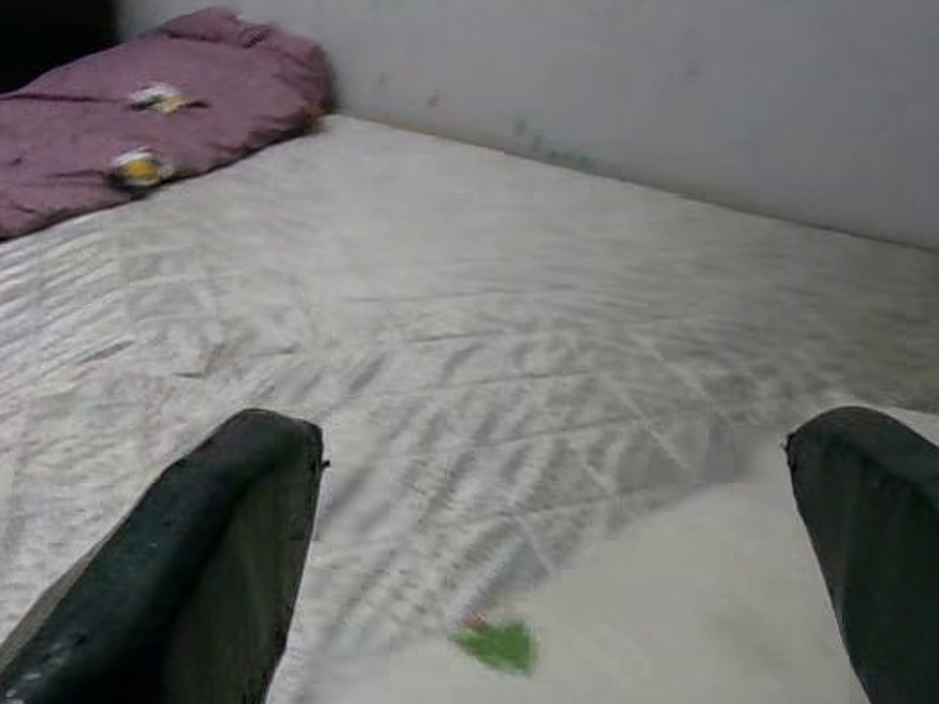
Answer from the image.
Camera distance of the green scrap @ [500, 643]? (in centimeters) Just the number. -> 37.0
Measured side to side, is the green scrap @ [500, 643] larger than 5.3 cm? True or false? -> False.
